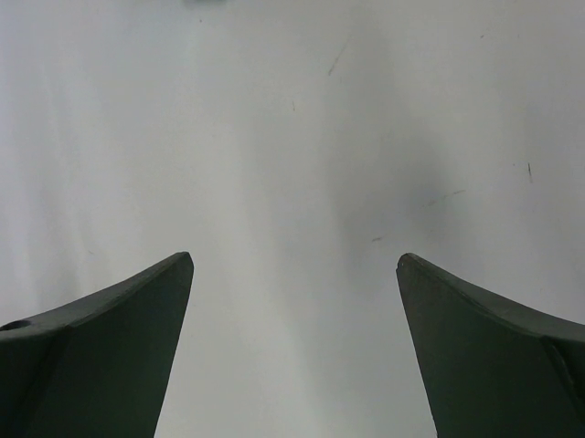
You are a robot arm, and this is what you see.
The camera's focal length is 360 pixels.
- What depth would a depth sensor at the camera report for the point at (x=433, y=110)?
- 0.237 m
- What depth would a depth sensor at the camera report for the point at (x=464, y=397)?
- 0.091 m
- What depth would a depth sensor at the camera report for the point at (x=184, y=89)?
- 0.345 m
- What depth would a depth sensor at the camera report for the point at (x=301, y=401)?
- 0.279 m
